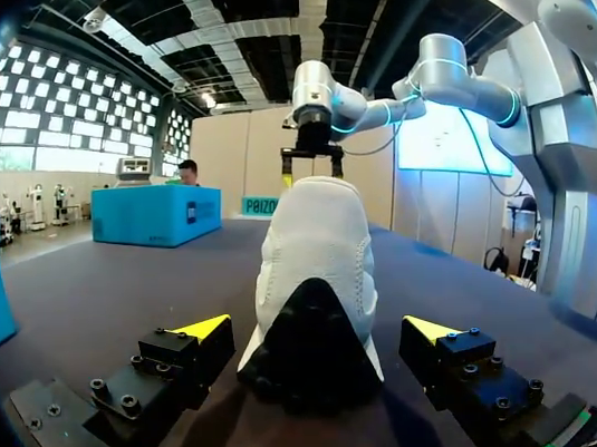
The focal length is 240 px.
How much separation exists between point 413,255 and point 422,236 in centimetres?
203.9

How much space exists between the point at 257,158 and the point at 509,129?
90.89 inches

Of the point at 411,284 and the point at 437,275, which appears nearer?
the point at 411,284

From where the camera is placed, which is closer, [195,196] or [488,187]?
[195,196]

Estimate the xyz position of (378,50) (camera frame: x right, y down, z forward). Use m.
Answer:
(1.644, -3.804, 3.907)

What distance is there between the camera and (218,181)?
2532 mm

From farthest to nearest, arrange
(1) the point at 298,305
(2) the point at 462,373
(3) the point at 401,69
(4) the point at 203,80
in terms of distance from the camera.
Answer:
(4) the point at 203,80 → (3) the point at 401,69 → (1) the point at 298,305 → (2) the point at 462,373

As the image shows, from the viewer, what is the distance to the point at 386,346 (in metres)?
0.164

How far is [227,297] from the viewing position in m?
0.258

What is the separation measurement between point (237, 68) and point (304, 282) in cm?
619.3

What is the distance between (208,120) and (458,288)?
291.0cm

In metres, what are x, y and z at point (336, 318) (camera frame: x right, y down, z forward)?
(0.015, 0.039, 0.092)

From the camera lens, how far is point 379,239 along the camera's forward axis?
691 millimetres

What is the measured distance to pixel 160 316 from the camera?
0.630 feet

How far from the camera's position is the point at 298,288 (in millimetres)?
97

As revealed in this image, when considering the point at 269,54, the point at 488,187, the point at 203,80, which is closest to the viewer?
the point at 488,187

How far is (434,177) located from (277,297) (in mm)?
2531

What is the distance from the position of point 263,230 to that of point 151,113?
278.71 inches

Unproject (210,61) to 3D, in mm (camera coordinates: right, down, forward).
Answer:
(-2333, -4103, 4674)

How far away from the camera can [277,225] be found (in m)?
0.118

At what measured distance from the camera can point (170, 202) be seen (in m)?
0.467

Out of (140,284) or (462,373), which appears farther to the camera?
(140,284)

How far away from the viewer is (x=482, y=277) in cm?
30.7
